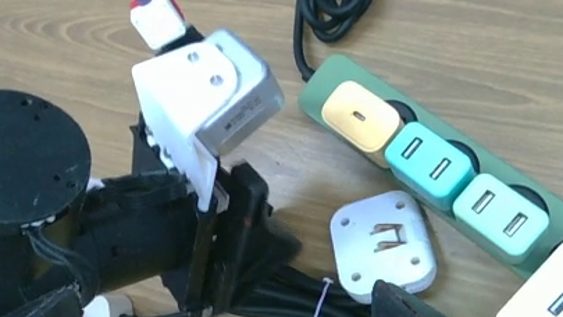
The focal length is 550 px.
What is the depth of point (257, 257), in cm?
32.9
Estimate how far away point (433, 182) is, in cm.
27.2
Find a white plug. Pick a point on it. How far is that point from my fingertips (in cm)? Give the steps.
Where the fingertips would meet: pixel (223, 297), depth ≈ 14.9 cm
White plug: pixel (377, 232), depth ≈ 33.6 cm
Ahead = object depth - fingertip depth = 33.6 - 14.9 = 18.7 cm
Right of the fingertips ≈ 8.7 cm
Down from the fingertips ≈ -1.5 cm
Straight-line distance = sqrt(ahead^2 + right^2 + down^2) = sqrt(18.7^2 + 8.7^2 + (-1.5)^2) = 20.7 cm
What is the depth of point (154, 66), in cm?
23.3
